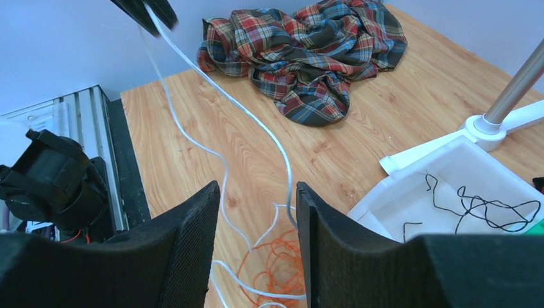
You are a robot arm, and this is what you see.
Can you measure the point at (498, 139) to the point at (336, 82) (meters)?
About 0.26 meters.
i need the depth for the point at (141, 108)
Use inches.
About 21 inches.
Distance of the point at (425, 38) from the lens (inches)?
About 25 inches.
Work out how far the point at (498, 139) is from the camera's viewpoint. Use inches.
About 16 inches.
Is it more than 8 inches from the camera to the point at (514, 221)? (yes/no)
Yes.
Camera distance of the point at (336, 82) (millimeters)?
About 494 millimeters.
